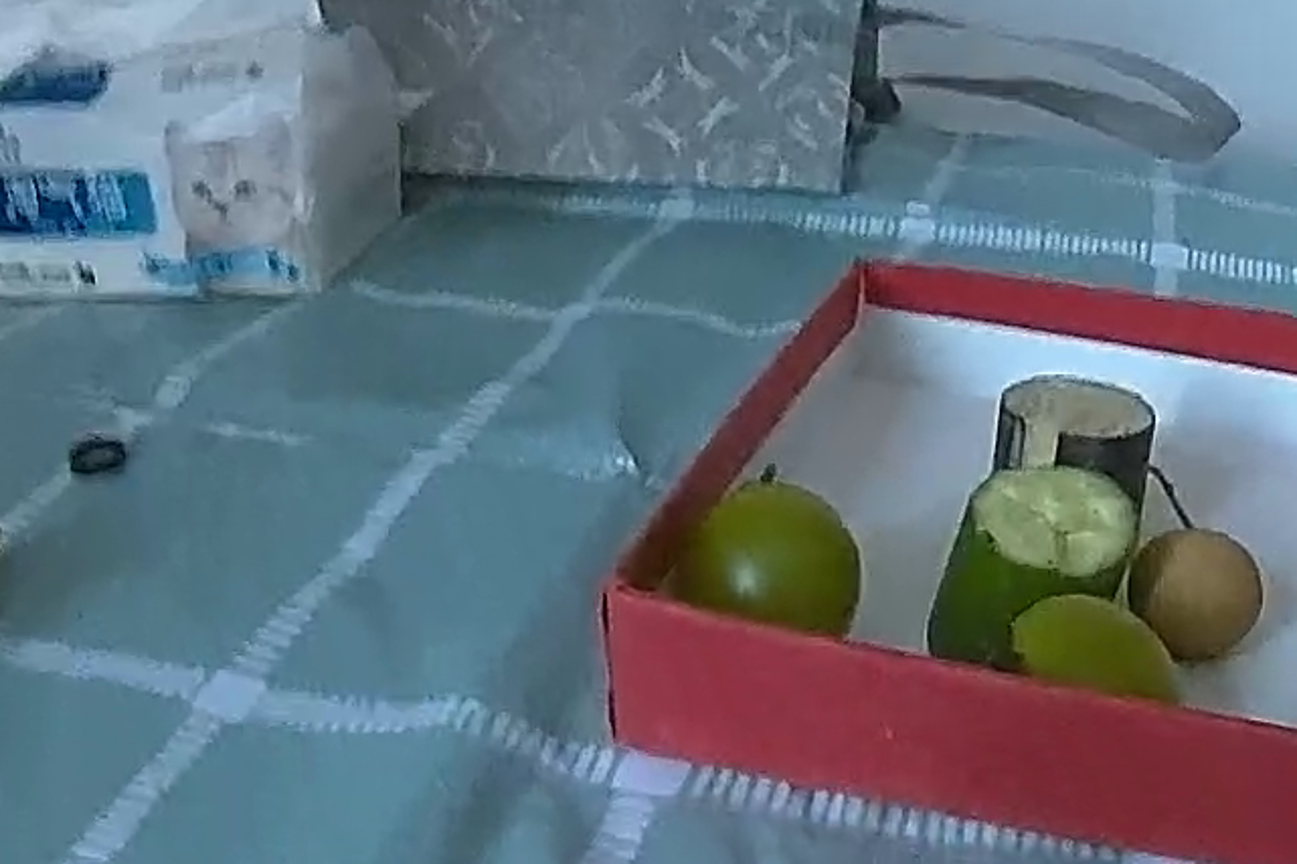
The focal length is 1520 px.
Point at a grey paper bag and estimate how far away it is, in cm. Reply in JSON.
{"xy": [563, 9], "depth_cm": 54.2}
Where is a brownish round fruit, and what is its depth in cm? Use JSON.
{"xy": [1192, 583], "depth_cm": 29.8}
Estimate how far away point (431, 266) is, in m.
0.495
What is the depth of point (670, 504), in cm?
28.7
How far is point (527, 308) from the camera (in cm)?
46.5
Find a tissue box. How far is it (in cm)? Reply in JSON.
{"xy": [203, 164], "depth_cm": 43.6}
